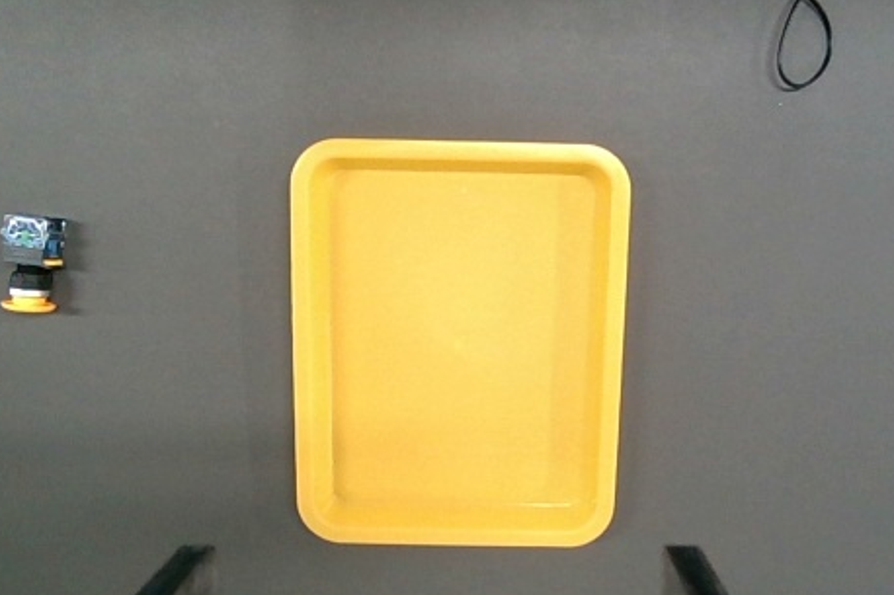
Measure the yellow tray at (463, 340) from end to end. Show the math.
Physical size ≈ 33.7 cm
Opposite edges: (455, 546), (461, 142)
Apparent size = √((461 - 455)² + (546 - 142)²) = 404 px
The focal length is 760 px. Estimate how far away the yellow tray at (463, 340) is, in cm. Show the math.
Depth = focal length × physical size / apparent size = 760 × 33.7 / 404 = 63.4 cm
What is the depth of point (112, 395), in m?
0.649
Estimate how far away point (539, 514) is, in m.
0.658
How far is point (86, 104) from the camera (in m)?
0.610
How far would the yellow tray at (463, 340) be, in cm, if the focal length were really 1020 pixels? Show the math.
Depth = focal length × physical size / apparent size = 1020 × 33.7 / 404 = 85.1 cm
